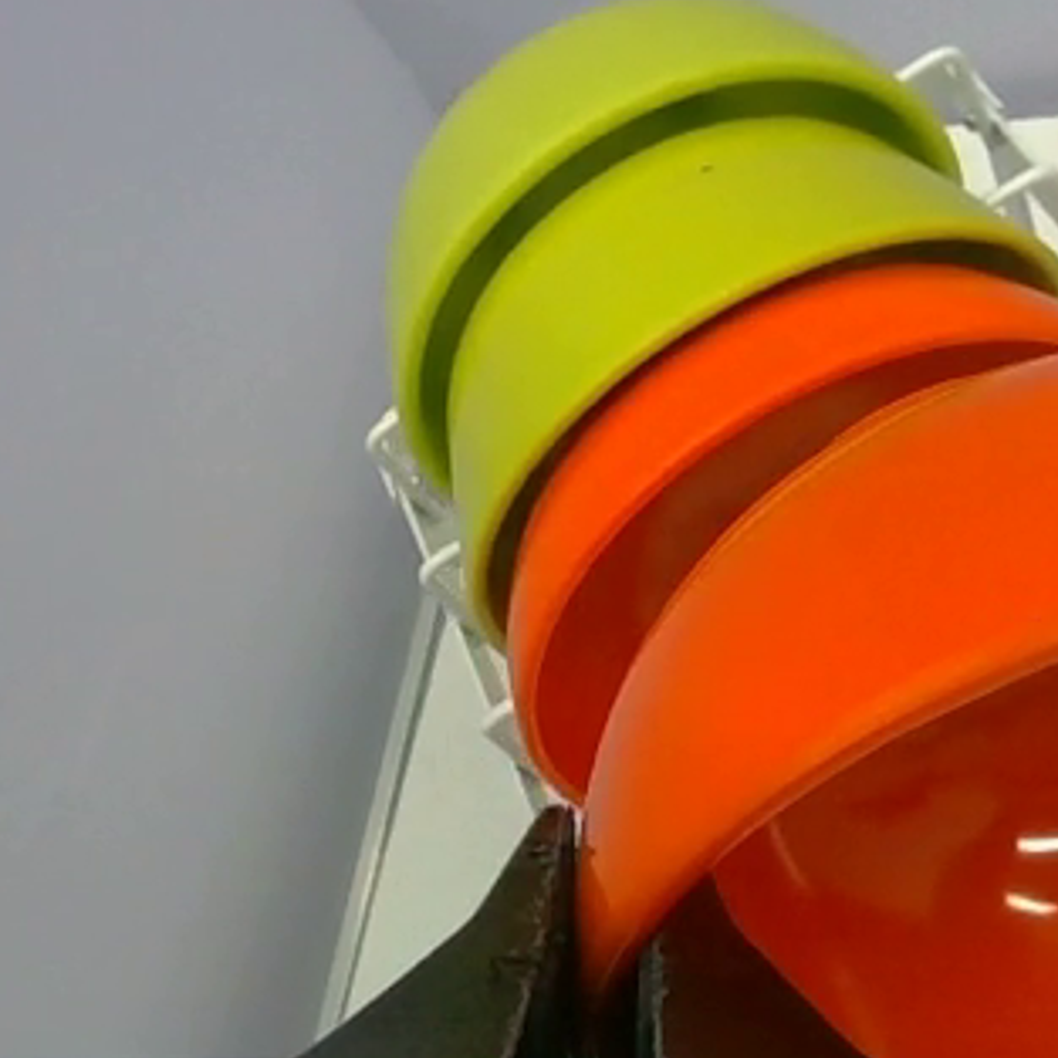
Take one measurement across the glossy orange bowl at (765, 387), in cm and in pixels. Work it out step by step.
True size ≈ 8.5 cm
Edges: (511, 669), (976, 271)
Apparent size = √((976 - 511)² + (669 - 271)²) = 612 px
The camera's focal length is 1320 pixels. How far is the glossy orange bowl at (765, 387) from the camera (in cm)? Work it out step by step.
Depth = focal length × true size / apparent size = 1320 × 8.5 / 612 = 18.3 cm
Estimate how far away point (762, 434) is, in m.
0.174
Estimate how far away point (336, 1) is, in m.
0.572
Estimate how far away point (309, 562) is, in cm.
57.6
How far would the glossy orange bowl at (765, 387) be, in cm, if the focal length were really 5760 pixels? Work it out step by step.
Depth = focal length × true size / apparent size = 5760 × 8.5 / 612 = 80.0 cm
